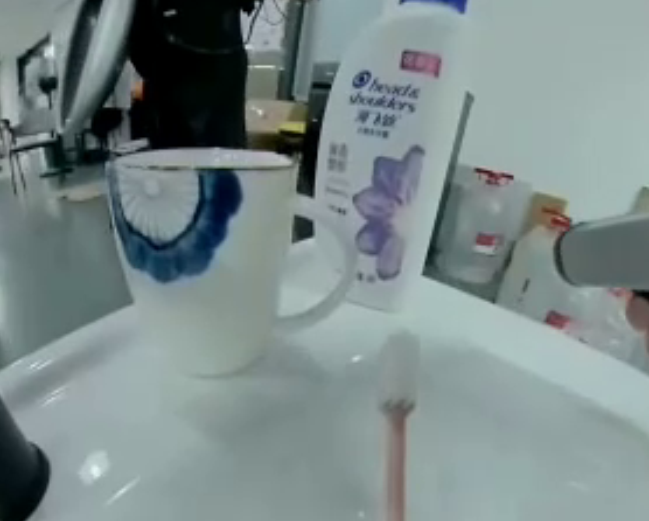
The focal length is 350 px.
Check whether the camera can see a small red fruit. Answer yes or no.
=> no
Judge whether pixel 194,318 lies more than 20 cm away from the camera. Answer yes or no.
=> no
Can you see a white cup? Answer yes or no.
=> yes
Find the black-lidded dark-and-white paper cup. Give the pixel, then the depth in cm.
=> no black-lidded dark-and-white paper cup in this image
